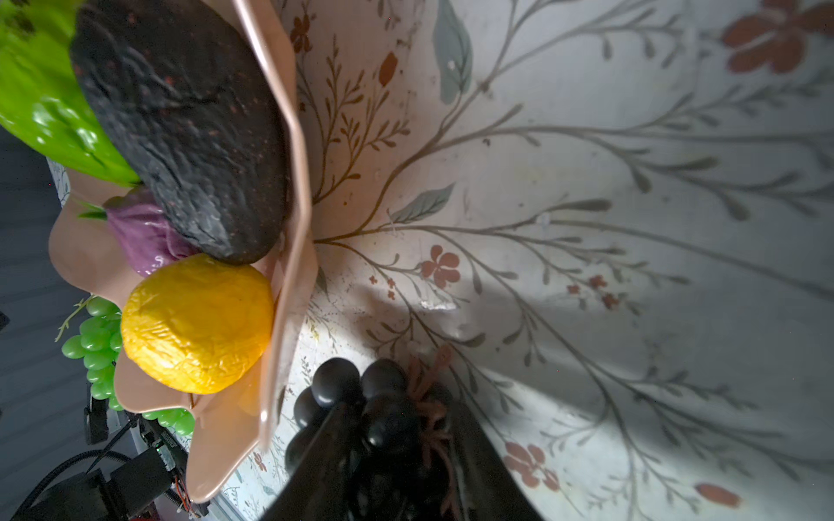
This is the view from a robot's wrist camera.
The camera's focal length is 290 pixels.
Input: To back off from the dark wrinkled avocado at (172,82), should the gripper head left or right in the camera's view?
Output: Right
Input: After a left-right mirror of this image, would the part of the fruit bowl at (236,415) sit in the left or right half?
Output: Right
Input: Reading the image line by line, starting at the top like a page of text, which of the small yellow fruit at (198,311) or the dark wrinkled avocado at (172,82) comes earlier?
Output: The dark wrinkled avocado
